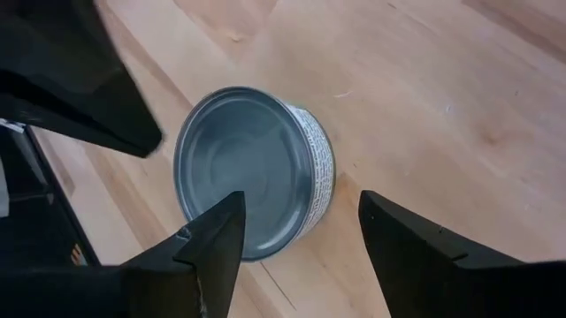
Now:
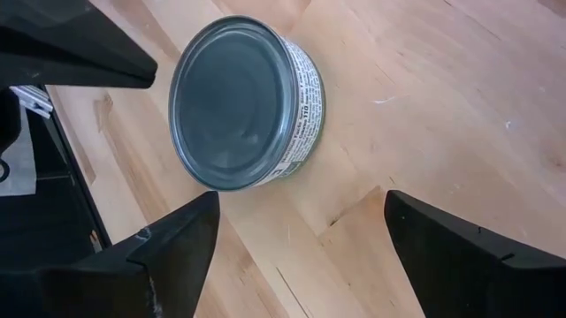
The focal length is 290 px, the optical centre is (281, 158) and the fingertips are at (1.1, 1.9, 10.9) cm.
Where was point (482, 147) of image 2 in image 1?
[428, 130]
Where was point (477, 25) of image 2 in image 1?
[416, 23]
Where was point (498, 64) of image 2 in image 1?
[436, 56]
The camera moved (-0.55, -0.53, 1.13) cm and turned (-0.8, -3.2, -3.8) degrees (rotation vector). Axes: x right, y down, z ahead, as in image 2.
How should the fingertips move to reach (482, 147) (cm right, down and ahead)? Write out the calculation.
In image 1: (428, 130)
Lens distortion: small
With the camera's turn undone = (428, 130) rotated by (0.8, 3.2, 3.8) degrees = (451, 136)
Disparity in x = 451 - 482 = -31 px
Pixels from centre = 451 - 281 = 170 px
Depth = (focal length * move right - pixels from centre * move ahead) / disparity = (290 * (-0.55) - 170 * 1.13) / (-31) = (-159.5 - 192.1) / (-31) = -351.6 / (-31) = 11.3 cm
Right of the camera = (x - centre x) * depth / focal length = (482 - 281) * 11.3 / 290 = 7.8 cm
Down from the camera = (y - centre y) * depth / focal length = (147 - 158) * 11.3 / 290 = -0.4 cm
Offset = (right, down, depth) - fingertips = (7.8, -0.4, 11.3) - (1.1, 1.9, 10.9) = (6.7, -2.3, 0.4) cm
Is that point where the fingertips would close? no
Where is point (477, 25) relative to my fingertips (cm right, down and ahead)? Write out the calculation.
In image 1: (416, 23)
Lens distortion: small
With the camera's turn undone = (416, 23) rotated by (0.8, 3.2, 3.8) degrees = (446, 24)
Disparity in x = 446 - 477 = -31 px
Pixels from centre = 446 - 281 = 165 px
Depth = (focal length * move right - pixels from centre * move ahead) / disparity = (290 * (-0.55) - 165 * 1.13) / (-31) = (-159.5 - 186.45) / (-31) = -345.95 / (-31) = 11.2 cm
Right of the camera = (x - centre x) * depth / focal length = (477 - 281) * 11.2 / 290 = 7.6 cm
Down from the camera = (y - centre y) * depth / focal length = (25 - 158) * 11.2 / 290 = -5.1 cm
Offset = (right, down, depth) - fingertips = (7.6, -5.1, 11.2) - (1.1, 1.9, 10.9) = (6.5, -7.0, 0.3) cm
Is that point where the fingertips would close? no
